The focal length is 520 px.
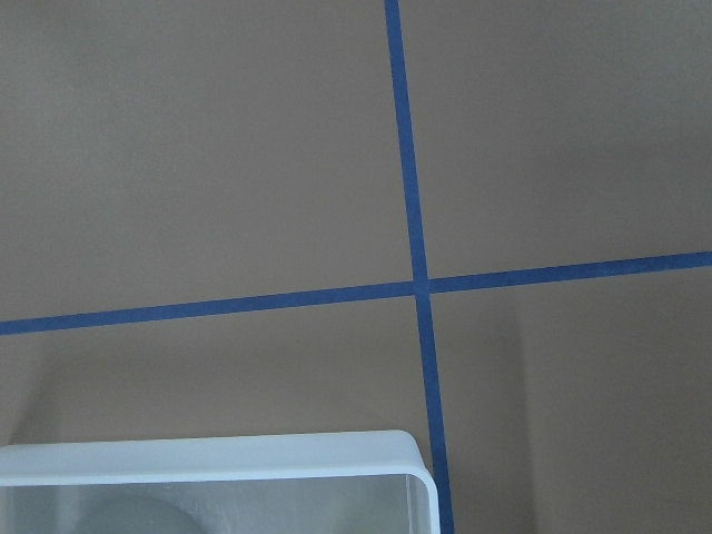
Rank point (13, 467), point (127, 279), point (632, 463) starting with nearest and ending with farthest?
point (13, 467) < point (632, 463) < point (127, 279)

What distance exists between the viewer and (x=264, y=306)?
361mm

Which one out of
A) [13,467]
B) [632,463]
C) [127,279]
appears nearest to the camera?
[13,467]

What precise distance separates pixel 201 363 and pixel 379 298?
0.133 metres

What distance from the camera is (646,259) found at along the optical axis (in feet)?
1.106

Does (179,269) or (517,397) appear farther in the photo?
(179,269)

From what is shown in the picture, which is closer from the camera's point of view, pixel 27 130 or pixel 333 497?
pixel 333 497

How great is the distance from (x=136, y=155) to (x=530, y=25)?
0.955 ft

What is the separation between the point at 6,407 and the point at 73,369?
0.198ft

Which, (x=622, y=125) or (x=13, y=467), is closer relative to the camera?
(x=13, y=467)

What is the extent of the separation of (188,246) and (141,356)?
0.280ft

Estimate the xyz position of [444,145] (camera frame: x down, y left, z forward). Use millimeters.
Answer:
(-85, -60, 354)

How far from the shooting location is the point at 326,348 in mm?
355

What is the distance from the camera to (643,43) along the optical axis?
0.343 metres

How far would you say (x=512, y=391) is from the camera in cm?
34.2

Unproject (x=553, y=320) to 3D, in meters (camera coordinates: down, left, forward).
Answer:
(0.034, -0.130, 0.341)

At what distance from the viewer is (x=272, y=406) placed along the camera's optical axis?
35.7cm

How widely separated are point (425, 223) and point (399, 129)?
6.7cm

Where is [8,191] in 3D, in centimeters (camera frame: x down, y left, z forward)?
(-5.8, 26.0, 38.5)

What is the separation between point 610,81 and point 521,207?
10.2 cm

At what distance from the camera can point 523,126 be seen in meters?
0.349

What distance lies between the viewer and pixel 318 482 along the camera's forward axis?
13.74 inches

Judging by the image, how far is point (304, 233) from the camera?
36.1cm
